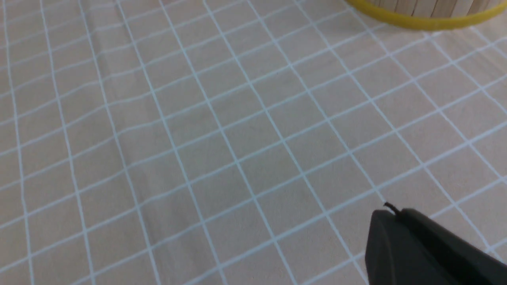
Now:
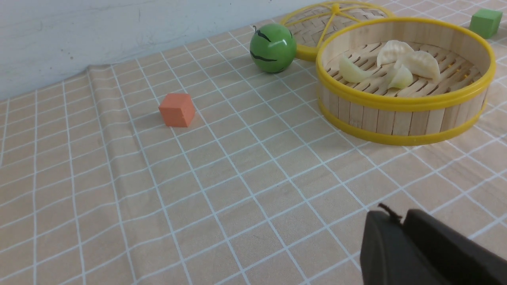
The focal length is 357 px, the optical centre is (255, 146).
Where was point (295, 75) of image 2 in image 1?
out of view
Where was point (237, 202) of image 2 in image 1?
[232, 89]
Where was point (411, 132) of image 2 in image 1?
[435, 13]
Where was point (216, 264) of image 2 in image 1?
[210, 153]
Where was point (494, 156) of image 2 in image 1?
out of view
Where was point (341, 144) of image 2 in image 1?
[352, 26]
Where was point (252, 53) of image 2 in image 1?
out of view
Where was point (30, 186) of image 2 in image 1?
[4, 60]
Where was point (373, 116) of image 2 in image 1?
out of view
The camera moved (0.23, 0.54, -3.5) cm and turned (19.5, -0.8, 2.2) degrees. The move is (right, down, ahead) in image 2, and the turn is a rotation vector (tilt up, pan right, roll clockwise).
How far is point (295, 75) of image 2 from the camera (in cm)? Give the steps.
In image 1: out of view, so can't triangulate
Estimated depth ~ 58.7 cm
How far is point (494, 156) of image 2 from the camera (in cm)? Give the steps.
In image 1: out of view, so can't triangulate
Estimated depth ~ 40.5 cm
